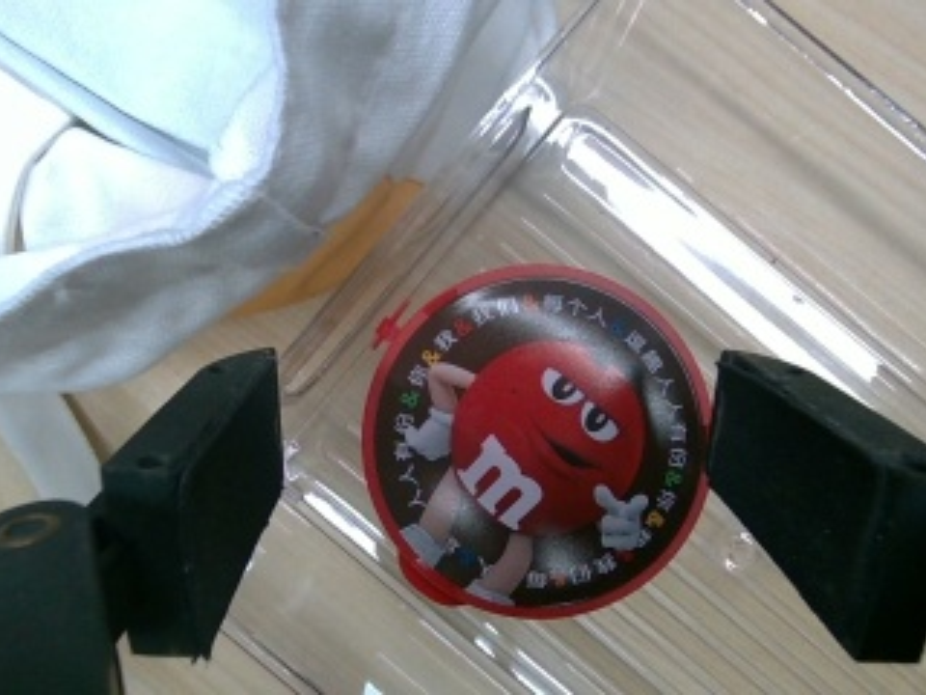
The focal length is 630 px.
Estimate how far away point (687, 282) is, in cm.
19.4
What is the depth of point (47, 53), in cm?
18.1
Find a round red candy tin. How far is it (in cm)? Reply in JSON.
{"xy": [536, 415], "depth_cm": 9.5}
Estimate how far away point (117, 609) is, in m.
0.063
